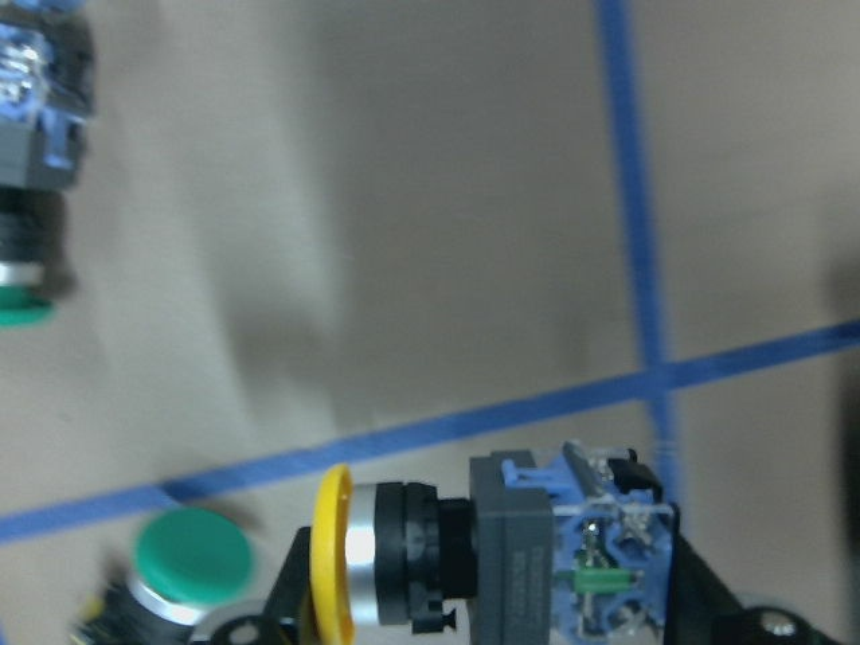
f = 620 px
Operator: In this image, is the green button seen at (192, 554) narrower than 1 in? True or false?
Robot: False.
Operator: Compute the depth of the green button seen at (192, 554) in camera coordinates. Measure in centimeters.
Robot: 19.0 cm.
